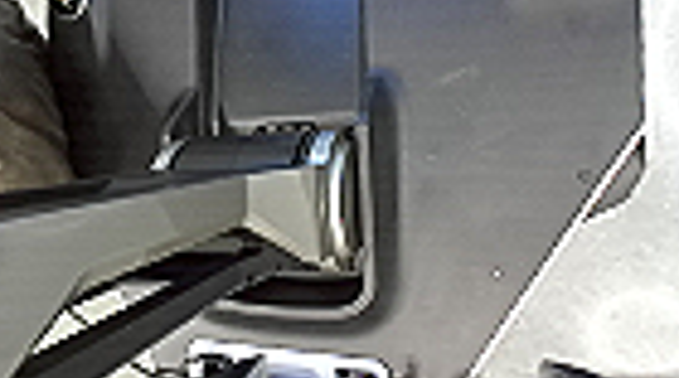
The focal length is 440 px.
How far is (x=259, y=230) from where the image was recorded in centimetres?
28.4

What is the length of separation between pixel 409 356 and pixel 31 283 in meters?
0.313

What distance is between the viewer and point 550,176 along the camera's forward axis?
1.168 feet

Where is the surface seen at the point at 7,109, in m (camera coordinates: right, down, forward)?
(-0.308, -0.075, 0.407)

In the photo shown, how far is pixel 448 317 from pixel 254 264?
0.183 metres

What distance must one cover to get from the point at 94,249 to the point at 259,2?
383 mm

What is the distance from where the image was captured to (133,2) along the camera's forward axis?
1.569ft

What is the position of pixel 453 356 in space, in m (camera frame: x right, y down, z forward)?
(0.097, 0.143, 0.378)

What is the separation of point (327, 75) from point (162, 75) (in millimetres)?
181

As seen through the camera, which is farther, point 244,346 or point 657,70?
point 657,70

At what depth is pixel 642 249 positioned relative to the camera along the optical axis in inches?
23.52

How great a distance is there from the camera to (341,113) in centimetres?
42.7

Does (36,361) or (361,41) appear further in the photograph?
(361,41)

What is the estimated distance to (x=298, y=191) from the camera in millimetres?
299

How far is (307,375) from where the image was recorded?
0.425 m

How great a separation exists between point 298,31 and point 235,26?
7.9cm

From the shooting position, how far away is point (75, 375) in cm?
16.9

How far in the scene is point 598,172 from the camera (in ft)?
1.146

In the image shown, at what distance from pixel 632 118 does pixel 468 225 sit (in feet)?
0.499

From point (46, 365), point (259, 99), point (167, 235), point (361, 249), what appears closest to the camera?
point (46, 365)

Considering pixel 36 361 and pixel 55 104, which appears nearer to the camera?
pixel 36 361

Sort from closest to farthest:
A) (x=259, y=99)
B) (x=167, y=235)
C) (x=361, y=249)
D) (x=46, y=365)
(x=46, y=365) → (x=167, y=235) → (x=361, y=249) → (x=259, y=99)

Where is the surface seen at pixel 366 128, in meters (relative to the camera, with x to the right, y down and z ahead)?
(0.023, -0.053, 0.380)
